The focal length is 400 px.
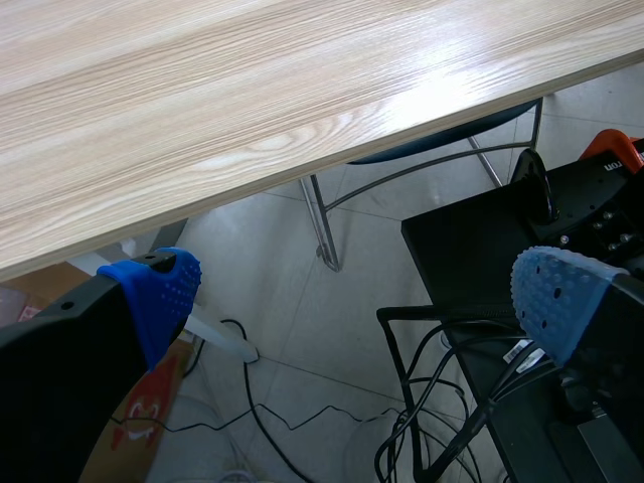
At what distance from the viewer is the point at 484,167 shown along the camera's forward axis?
3.654 feet

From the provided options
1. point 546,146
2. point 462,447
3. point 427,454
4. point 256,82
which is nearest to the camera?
point 256,82

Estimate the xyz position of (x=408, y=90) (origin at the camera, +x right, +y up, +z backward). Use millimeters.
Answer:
(69, 131, -323)

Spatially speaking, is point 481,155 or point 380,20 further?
point 481,155

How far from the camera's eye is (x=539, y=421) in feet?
1.36

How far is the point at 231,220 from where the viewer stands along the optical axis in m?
1.16

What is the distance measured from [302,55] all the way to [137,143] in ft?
0.54

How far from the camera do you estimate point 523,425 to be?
1.369 feet

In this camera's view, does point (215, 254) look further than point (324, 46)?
Yes

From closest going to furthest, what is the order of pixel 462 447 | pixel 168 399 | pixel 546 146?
1. pixel 462 447
2. pixel 168 399
3. pixel 546 146

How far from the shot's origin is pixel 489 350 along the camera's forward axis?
0.44m

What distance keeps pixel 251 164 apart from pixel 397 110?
0.411 feet

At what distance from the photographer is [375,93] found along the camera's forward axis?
32.7cm

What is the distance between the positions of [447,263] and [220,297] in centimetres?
72.1

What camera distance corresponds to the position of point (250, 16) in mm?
391

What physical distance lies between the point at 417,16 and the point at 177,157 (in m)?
0.25

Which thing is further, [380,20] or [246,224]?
[246,224]

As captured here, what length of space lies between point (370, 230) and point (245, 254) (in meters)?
0.35

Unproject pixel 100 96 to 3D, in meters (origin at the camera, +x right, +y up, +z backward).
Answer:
(-0.213, 0.146, -0.372)

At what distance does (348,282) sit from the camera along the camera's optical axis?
3.379 ft

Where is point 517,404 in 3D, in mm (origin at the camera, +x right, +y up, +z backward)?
(209, -168, -425)

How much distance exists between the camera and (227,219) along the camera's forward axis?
3.820 ft

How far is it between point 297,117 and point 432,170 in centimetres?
87.8
